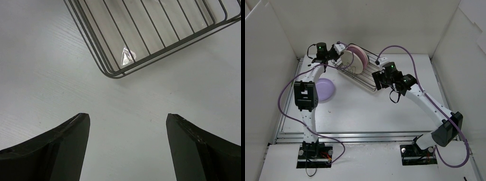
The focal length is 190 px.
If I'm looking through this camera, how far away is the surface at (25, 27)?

0.372 metres

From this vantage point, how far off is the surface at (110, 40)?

0.370 metres

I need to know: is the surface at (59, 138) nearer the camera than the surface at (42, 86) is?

yes

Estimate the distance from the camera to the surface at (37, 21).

0.373 metres

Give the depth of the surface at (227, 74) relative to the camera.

0.384 metres

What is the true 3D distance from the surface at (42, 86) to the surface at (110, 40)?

0.163 metres

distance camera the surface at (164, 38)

0.373 metres

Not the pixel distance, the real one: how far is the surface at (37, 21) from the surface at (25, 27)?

0.026 metres

